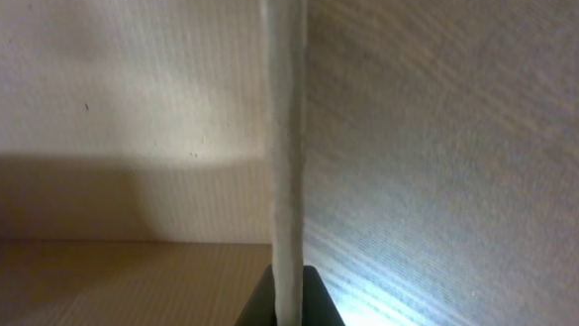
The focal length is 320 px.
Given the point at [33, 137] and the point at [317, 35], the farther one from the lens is the point at [317, 35].
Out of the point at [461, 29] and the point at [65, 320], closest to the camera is the point at [65, 320].
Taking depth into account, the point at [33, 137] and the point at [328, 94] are seventeen centimetres apart.
